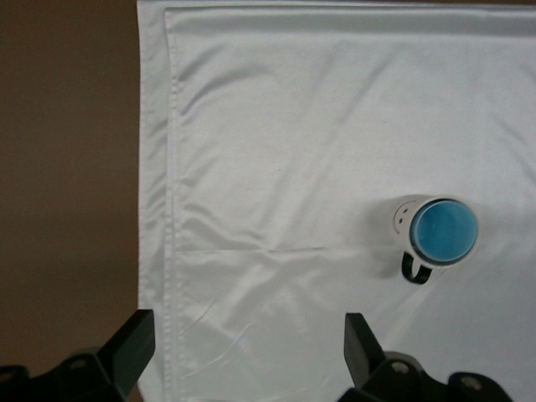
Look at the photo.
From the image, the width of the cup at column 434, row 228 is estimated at 10 cm.
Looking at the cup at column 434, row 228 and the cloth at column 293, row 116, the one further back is the cloth.
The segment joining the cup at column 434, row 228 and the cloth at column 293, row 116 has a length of 25 cm.
